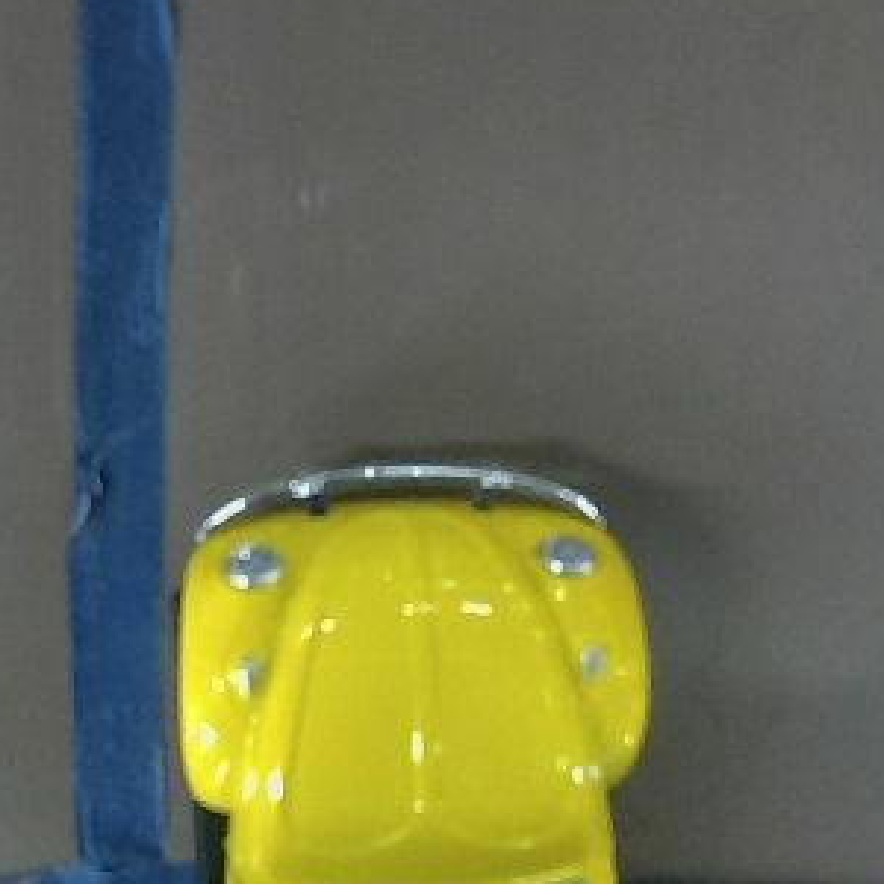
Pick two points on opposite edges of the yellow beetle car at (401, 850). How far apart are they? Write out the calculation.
Real span ≈ 3.6 cm
Edges: (225, 850), (611, 850)
Span in pixels = 611 − 225 = 386 px
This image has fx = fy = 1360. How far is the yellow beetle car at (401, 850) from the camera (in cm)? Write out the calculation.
Distance from the camera = focal length × real span ÷ span in pixels = 1360 × 3.6 ÷ 386 = 12.7 cm
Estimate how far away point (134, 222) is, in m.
0.147
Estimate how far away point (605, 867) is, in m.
0.125
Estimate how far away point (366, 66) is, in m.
0.146
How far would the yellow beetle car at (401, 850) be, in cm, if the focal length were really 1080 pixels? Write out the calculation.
Distance from the camera = focal length × real span ÷ span in pixels = 1080 × 3.6 ÷ 386 = 10.1 cm
